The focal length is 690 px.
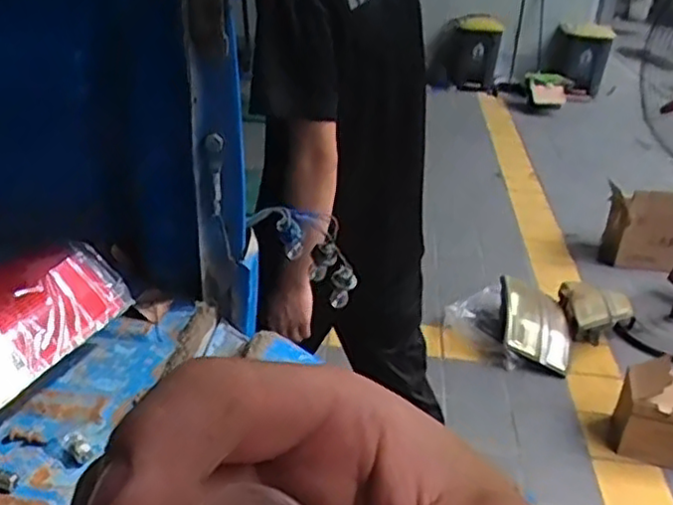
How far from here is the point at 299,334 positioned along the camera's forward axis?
1257 millimetres

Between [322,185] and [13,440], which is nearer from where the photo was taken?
[13,440]

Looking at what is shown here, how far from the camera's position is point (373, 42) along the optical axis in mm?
1248

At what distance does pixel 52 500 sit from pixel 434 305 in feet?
6.846

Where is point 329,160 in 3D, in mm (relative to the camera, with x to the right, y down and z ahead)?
(-12, -150, 1130)

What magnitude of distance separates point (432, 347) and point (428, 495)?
2.337 m

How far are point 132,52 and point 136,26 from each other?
30mm

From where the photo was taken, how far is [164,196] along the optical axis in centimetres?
80.5

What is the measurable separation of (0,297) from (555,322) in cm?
203.9

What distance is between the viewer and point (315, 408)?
0.449ft

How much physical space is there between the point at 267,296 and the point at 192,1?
24.88 inches

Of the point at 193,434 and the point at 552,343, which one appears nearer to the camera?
the point at 193,434

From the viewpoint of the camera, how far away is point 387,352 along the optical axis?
4.911 ft

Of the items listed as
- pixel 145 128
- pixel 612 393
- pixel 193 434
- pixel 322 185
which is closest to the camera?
pixel 193 434

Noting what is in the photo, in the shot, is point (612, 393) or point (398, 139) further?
point (612, 393)

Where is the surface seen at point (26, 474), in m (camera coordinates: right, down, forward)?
(-0.264, 0.189, 0.584)

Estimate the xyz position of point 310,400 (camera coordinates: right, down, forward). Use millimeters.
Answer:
(-5, 29, 136)

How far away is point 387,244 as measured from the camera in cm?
140.5

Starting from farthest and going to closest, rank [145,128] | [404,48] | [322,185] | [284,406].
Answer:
1. [404,48]
2. [322,185]
3. [145,128]
4. [284,406]

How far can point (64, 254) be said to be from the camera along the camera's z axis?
2.320 feet

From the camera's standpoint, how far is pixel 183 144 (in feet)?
2.461

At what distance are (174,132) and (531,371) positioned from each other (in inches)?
72.18

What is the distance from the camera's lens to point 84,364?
0.712 metres
